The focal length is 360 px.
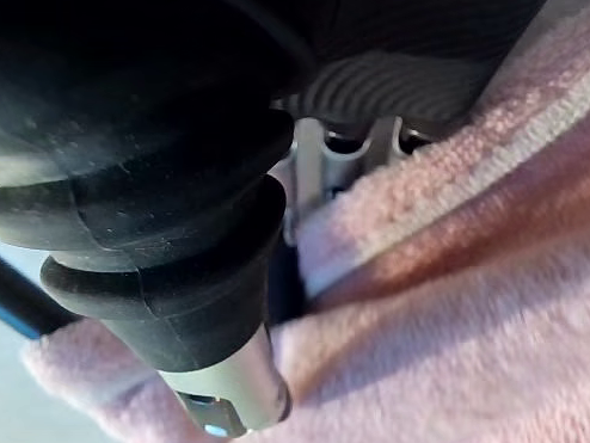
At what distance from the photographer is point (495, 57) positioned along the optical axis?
0.244 ft

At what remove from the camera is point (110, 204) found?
0.150ft

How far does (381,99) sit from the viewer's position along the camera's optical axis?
0.259 ft

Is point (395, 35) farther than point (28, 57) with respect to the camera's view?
Yes

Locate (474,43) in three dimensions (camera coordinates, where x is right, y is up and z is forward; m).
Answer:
(0.033, 0.032, 0.068)

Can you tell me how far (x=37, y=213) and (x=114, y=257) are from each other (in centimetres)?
1.1

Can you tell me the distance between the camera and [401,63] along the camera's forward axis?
7.0 cm

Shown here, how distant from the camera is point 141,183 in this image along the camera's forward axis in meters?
0.05

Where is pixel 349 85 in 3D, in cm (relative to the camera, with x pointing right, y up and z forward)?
(1.1, 2.6, 7.3)

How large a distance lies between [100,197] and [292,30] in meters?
0.03

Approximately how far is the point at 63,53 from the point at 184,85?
0.045 ft

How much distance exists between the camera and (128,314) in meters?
0.06

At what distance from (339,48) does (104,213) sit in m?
0.04

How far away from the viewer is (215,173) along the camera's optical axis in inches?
2.01

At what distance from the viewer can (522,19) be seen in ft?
0.22

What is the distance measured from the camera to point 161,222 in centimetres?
5.0

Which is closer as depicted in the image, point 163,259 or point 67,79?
point 67,79

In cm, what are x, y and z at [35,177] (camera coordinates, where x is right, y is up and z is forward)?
(-3.2, 0.5, 4.7)
